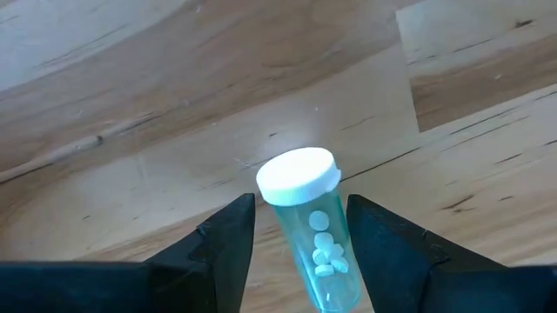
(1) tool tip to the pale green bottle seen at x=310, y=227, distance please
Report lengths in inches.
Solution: Roughly 0.4 in
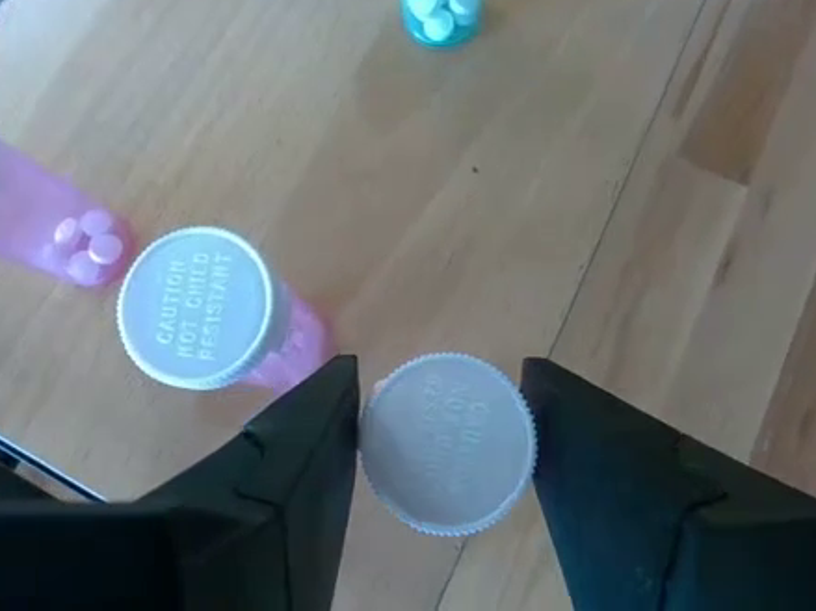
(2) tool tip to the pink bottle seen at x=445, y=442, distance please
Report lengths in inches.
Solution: Roughly 0.8 in
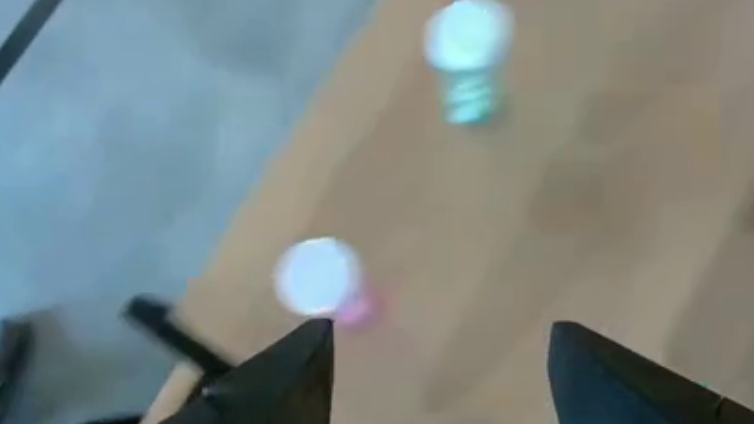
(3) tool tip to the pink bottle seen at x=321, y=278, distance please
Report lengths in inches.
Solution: Roughly 4.1 in
